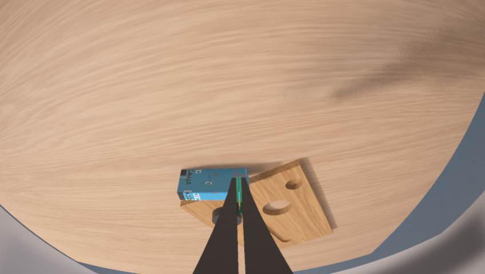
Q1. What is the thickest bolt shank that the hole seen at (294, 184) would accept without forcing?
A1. 1.9 centimetres

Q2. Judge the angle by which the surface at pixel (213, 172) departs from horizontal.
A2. 90 degrees

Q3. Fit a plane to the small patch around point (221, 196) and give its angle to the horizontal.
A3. 1 degree

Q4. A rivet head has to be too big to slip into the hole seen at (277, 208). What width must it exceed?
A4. 3.7 centimetres

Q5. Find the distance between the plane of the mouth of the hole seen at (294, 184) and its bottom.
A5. 0.7 centimetres

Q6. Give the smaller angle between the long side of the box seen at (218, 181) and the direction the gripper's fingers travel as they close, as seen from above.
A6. 0 degrees

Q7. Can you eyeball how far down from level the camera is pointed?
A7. 49 degrees

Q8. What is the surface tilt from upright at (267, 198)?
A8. 90 degrees

